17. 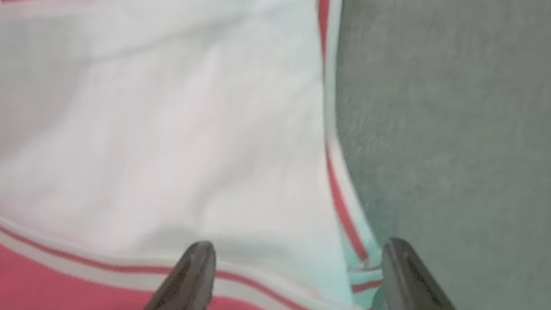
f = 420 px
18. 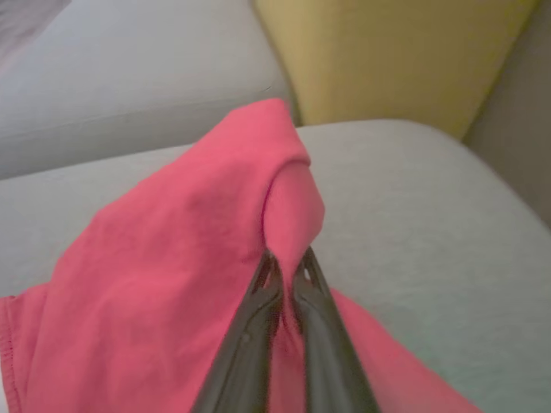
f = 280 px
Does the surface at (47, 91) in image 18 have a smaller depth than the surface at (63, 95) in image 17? no
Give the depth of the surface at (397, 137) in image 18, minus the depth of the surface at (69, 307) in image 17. 15 centimetres
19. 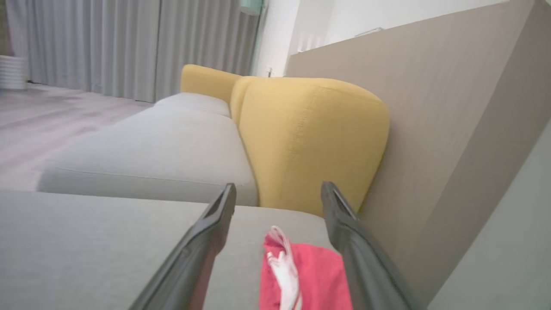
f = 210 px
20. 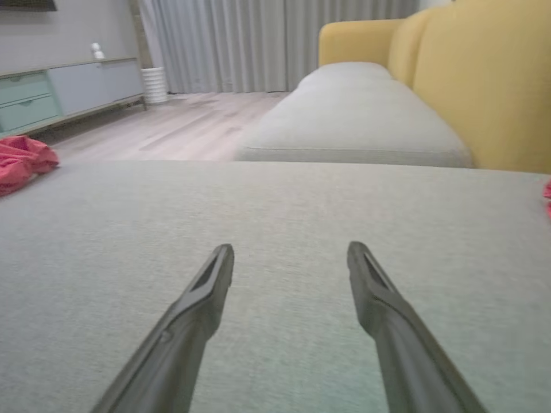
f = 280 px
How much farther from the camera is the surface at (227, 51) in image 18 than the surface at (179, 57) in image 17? 37 centimetres
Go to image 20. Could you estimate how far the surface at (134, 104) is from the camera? around 338 centimetres
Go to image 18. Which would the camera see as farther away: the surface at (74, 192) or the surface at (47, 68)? the surface at (47, 68)
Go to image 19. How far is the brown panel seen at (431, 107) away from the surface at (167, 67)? around 369 centimetres
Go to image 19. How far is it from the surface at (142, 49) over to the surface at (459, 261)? around 406 centimetres
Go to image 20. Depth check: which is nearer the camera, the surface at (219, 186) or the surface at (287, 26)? the surface at (219, 186)
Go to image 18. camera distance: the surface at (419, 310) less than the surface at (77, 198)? yes
